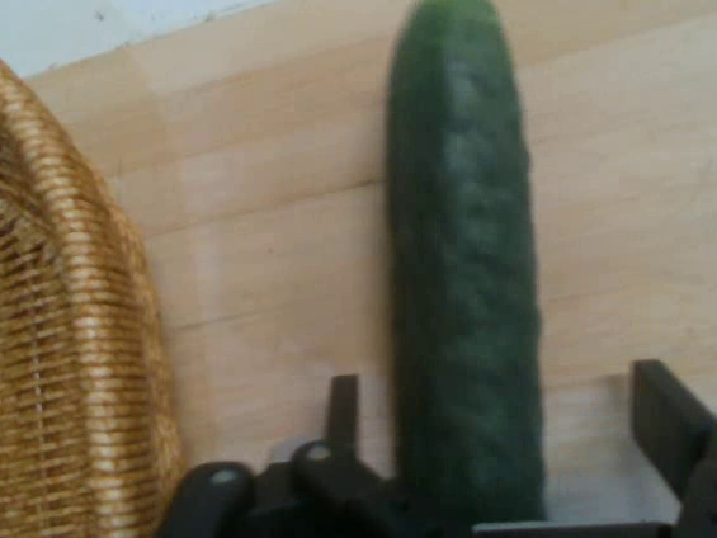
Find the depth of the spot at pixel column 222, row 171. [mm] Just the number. 250
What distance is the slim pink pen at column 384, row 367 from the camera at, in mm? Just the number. not in the image
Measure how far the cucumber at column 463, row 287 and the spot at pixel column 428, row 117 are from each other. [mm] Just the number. 46
